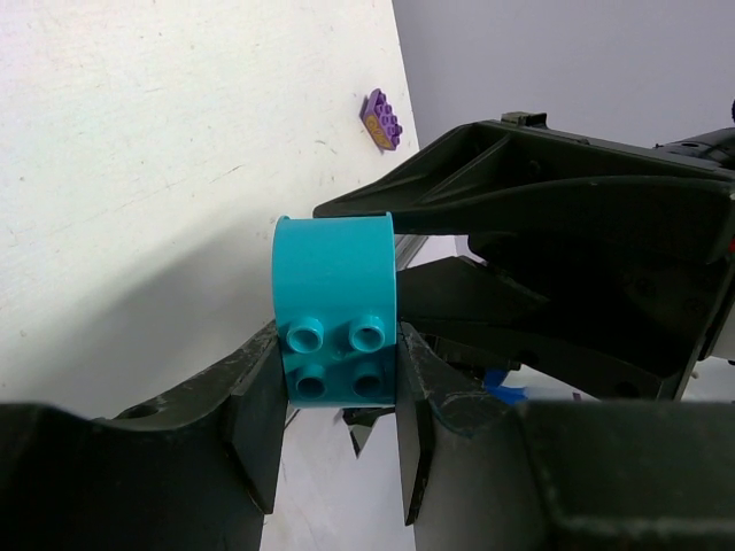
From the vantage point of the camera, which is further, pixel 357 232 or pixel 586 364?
pixel 586 364

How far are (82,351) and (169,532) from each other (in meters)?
0.21

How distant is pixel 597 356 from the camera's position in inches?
5.89

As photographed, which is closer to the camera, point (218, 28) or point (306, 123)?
point (218, 28)

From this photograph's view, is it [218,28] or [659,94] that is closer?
[218,28]

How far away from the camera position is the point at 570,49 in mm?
540

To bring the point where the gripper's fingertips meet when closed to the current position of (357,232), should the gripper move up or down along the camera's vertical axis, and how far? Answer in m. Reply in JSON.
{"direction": "up", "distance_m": 0.030}

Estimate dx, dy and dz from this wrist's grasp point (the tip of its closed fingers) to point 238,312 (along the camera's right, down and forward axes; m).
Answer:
(-0.083, 0.007, 0.182)

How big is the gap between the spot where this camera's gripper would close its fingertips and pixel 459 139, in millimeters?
90

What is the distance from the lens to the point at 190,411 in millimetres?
74

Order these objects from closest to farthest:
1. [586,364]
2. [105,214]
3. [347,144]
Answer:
[586,364]
[105,214]
[347,144]

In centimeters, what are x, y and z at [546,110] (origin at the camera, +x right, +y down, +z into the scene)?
(24.5, -22.1, 58.5)

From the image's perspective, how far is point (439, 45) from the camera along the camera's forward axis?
59.5cm

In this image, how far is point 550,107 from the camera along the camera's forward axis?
0.58 metres

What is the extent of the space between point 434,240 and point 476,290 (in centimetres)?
50.3

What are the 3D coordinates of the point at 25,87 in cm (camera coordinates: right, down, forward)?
(-15.5, -8.9, 20.7)

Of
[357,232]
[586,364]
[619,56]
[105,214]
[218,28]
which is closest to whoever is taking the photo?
[357,232]

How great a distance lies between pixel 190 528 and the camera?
0.07m

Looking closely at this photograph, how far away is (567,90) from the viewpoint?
1.846 ft

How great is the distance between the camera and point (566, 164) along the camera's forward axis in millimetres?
152

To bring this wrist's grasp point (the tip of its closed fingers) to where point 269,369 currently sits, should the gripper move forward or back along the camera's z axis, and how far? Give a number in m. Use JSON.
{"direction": "back", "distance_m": 0.037}

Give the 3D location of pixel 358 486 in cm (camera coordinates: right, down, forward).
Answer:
(0.0, 22.7, 49.4)

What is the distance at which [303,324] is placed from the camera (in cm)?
12.3

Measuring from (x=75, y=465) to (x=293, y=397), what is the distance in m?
0.10

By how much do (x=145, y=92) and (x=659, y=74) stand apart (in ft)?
1.82

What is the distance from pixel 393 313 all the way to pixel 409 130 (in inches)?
20.36

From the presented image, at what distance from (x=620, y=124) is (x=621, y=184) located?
0.53 m
